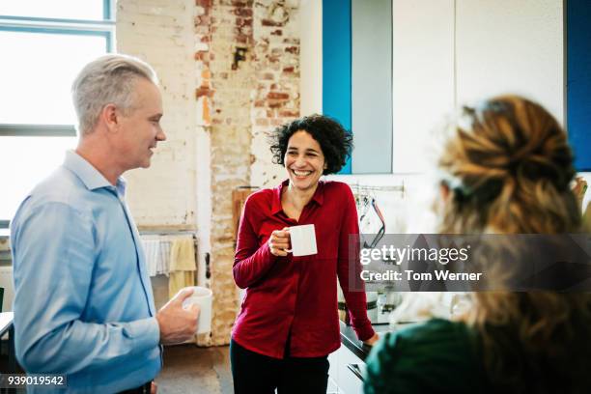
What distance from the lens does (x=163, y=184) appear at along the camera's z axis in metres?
3.86

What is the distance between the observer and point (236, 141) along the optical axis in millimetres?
3916

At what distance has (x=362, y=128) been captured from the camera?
274 cm

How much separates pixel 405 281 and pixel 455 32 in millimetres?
1034

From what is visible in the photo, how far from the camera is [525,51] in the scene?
4.92ft

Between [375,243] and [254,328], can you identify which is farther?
[375,243]

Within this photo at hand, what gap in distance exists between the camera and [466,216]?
2.18 ft

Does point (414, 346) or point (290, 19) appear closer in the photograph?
point (414, 346)

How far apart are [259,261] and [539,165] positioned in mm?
1157

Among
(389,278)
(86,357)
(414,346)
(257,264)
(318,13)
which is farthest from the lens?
(318,13)

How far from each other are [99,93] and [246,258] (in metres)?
0.81

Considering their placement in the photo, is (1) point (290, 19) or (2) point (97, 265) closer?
(2) point (97, 265)

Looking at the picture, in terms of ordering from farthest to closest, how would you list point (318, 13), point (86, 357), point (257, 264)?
point (318, 13), point (257, 264), point (86, 357)

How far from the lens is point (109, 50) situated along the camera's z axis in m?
3.93

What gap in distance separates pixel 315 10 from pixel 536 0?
2284 mm

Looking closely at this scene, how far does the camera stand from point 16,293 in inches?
42.0

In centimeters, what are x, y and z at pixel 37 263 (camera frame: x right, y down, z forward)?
(-56, 14, 104)

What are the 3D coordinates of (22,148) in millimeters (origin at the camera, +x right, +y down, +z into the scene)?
(-2203, -394, 3869)

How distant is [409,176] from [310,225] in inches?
40.5

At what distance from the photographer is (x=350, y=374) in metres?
1.97

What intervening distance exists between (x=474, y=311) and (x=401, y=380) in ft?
0.46

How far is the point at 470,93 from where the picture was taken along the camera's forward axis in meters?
1.80

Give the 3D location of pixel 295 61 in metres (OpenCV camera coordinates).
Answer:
(0.00, -1.14, 4.02)
